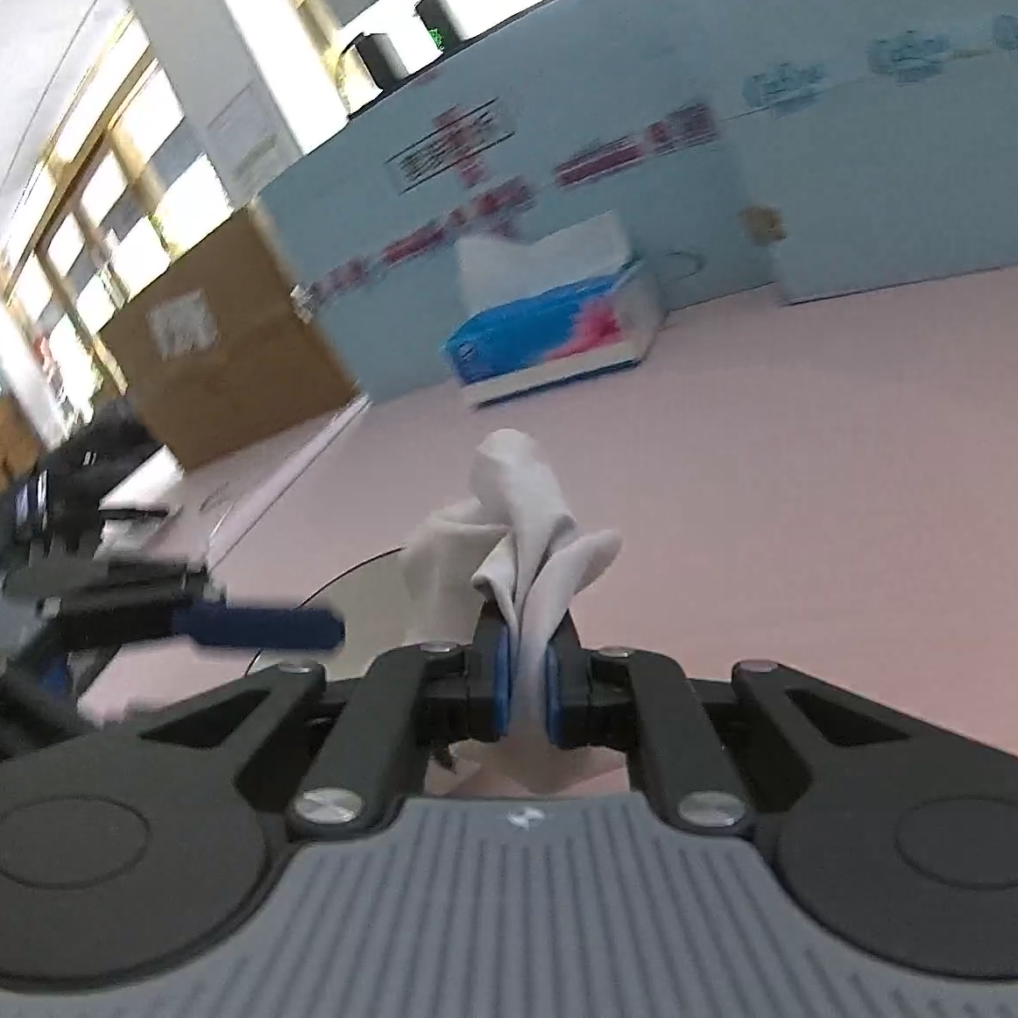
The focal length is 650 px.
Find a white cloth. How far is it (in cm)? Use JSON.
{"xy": [512, 545], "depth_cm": 14.0}
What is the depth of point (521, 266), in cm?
53.7
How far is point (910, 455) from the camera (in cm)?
24.4
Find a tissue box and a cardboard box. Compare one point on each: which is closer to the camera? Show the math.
Tissue box: at (599, 323), depth: about 45.9 cm
Cardboard box: at (215, 351), depth: about 81.9 cm
Depths: 45.9 < 81.9
Answer: tissue box
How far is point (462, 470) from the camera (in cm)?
45.2
